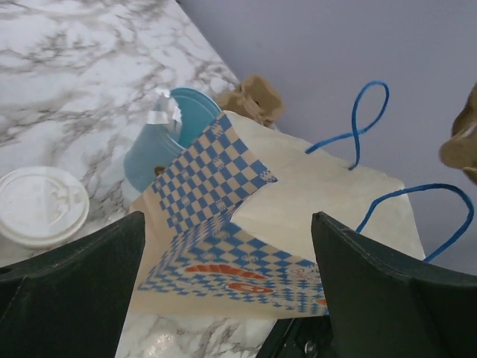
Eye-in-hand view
Q1. Suppose a hand presses on the camera-view left side of the taller light-blue cup and shoves it sideways; will the taller light-blue cup go toward the gripper or away from the gripper?
A1. Toward the gripper.

Q2. To slide the taller light-blue cup toward the centre of the photo, which side of it should I push, left or right?
A2. Left.

